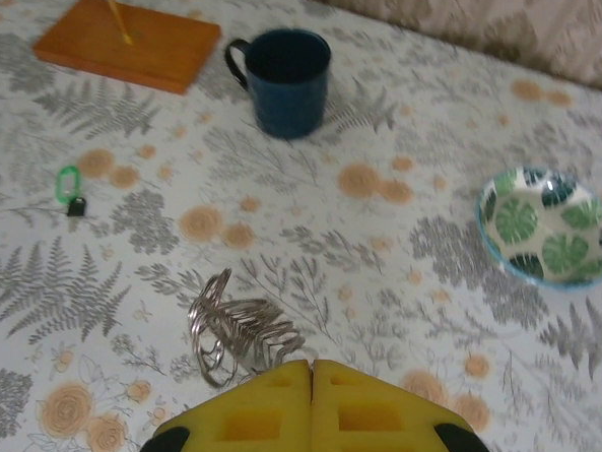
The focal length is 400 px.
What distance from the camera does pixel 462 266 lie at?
0.38m

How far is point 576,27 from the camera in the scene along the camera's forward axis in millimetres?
472

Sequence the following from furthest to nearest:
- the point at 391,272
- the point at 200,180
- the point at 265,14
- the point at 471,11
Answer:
the point at 265,14 > the point at 471,11 > the point at 200,180 > the point at 391,272

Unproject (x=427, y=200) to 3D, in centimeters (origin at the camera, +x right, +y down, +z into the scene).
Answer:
(13.5, -2.7, 41.9)

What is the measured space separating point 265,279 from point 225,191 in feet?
0.36

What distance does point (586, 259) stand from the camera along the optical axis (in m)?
0.35

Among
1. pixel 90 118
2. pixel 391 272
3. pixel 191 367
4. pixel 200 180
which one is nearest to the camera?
pixel 191 367

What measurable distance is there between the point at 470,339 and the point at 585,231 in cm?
15.0

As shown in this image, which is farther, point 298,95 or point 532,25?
point 532,25

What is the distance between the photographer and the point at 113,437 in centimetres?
31.0

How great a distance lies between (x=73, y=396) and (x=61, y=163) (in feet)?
0.83

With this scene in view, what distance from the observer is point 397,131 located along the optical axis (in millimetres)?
465

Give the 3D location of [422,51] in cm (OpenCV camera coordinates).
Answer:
(16.5, -23.7, 53.4)

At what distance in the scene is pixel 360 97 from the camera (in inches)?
19.33

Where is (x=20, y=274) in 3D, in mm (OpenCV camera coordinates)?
(-267, 46, 376)

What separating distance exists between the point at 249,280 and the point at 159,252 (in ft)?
0.31

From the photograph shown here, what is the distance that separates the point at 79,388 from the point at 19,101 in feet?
1.19

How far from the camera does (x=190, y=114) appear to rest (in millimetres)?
475

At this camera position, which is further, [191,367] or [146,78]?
[146,78]

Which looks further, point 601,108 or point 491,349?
point 601,108

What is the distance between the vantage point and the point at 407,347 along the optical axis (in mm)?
345

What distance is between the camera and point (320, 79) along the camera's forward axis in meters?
0.39

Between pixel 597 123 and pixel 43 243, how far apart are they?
2.096ft
